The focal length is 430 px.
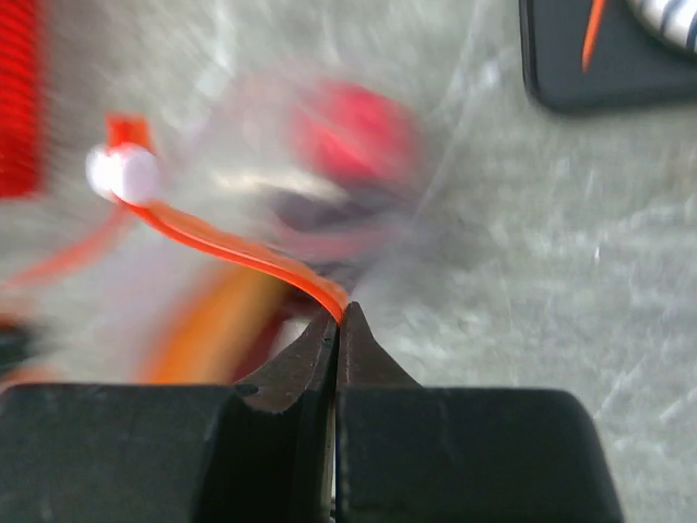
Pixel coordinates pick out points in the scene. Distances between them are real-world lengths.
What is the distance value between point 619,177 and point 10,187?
60.9 centimetres

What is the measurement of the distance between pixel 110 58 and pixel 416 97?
0.336m

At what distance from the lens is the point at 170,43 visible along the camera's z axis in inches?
17.57

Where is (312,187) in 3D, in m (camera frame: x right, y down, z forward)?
(-0.035, -0.073, 0.424)

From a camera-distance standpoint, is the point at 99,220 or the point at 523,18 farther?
the point at 99,220

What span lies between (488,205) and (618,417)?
8.79 inches

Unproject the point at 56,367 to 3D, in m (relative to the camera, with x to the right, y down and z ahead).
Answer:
(-0.352, 0.128, 0.519)

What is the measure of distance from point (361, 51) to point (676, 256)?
33.3 centimetres

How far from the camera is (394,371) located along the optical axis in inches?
3.40

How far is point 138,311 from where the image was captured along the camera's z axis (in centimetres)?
48.4

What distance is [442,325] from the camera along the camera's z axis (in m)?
0.407

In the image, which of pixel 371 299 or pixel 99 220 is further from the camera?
pixel 99 220

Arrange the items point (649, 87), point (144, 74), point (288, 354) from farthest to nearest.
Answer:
point (144, 74) > point (649, 87) > point (288, 354)

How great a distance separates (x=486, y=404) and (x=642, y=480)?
18.38 inches

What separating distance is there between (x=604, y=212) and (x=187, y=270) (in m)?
0.412

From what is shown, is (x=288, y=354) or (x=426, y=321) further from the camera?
(x=426, y=321)

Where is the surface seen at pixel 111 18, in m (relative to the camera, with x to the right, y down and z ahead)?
(-0.255, -0.262, 0.460)

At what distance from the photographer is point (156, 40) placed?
450 mm

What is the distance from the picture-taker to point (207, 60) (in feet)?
1.440

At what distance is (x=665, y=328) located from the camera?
0.362m

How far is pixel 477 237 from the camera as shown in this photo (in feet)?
1.287

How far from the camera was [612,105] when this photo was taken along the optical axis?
353 mm

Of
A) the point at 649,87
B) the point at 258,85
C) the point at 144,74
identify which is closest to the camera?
the point at 649,87
